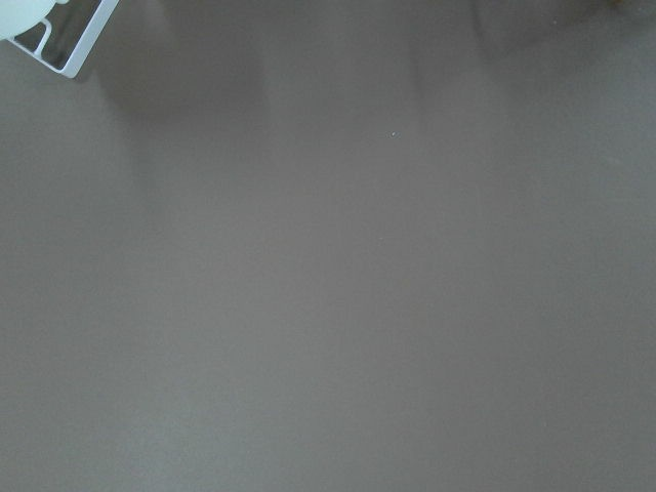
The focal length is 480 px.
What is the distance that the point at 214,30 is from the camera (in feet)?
1.216

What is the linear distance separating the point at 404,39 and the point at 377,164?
95 millimetres

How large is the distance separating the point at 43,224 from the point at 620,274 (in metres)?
0.442

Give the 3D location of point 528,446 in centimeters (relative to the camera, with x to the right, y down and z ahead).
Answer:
(14.5, 14.3, 34.4)

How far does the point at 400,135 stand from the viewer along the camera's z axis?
0.356 metres

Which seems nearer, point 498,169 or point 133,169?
point 498,169

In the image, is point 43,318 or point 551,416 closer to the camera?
point 551,416

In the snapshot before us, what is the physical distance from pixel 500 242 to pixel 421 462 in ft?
0.566

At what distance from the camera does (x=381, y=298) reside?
35.6 centimetres

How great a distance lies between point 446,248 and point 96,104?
0.297m

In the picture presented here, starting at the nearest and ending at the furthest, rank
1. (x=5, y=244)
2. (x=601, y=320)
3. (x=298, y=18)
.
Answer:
1. (x=601, y=320)
2. (x=298, y=18)
3. (x=5, y=244)

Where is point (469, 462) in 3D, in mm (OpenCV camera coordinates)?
(104, 157, 349)

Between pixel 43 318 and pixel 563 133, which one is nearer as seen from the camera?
pixel 563 133

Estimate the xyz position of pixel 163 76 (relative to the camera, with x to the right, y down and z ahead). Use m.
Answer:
(-0.130, -0.136, 0.375)

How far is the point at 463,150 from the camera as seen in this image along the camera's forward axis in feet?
1.154

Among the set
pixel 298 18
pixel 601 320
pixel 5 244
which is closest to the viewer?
pixel 601 320

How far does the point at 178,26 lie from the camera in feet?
1.226

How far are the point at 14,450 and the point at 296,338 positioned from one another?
0.251 meters

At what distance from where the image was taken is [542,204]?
346 millimetres

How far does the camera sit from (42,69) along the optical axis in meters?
0.385

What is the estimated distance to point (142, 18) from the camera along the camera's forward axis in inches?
14.82

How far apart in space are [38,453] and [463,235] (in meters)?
0.379

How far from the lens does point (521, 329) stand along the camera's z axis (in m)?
0.346
